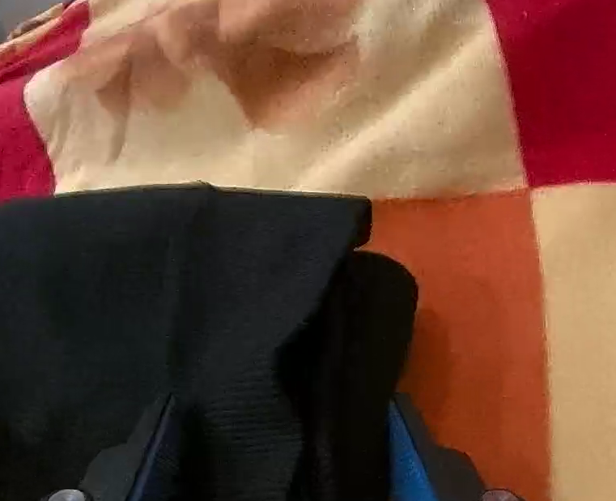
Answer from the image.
- Say which is more distant from the camera: point 8,136 or point 388,422.
- Checking point 8,136 against point 388,422, the farther from the camera turns out to be point 8,136.
- Is point 511,111 nearer the camera than point 105,360 is?
- nope
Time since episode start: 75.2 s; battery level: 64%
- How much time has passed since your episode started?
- 75.2 s
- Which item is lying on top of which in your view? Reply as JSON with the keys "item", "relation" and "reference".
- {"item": "black folded cloth", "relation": "on", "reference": "multicoloured checked fabric"}
- Which one's nearer, the point at pixel 141,346 or point 435,210?
- Between the point at pixel 141,346 and point 435,210, the lens is nearest to the point at pixel 141,346.
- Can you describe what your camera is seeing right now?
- A folded black piece of cloth lies on a fabric patterned with large red, cream and orange blocks, with parts of my gripper visible along the bottom edge.
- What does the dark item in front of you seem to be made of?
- Ribbed or knit fabric
